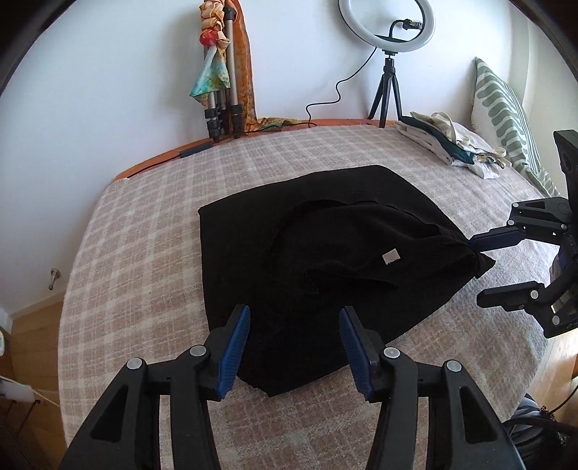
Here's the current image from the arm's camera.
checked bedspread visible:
Yep.
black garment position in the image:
<325, 260>
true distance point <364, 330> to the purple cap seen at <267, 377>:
No purple cap in view.
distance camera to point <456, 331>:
5.4 in.
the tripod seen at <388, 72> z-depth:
15.0 in.
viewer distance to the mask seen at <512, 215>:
Can't see any mask.
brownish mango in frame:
Nope.
